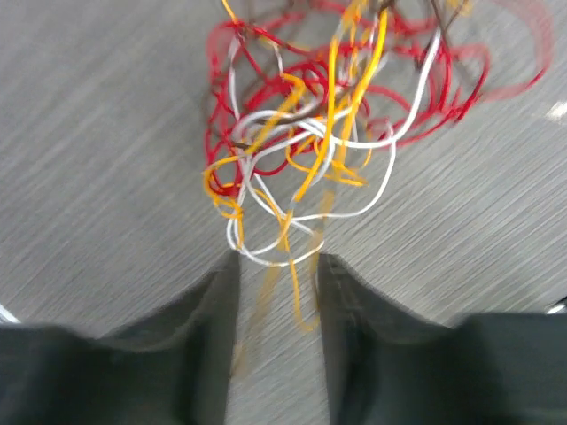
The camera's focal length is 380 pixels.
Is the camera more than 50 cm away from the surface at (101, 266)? no
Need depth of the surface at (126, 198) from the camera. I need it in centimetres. 21.8
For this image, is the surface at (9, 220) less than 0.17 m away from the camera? no
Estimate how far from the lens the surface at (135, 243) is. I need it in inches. 8.9
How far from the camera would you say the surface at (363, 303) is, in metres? 0.090
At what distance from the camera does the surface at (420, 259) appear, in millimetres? 223
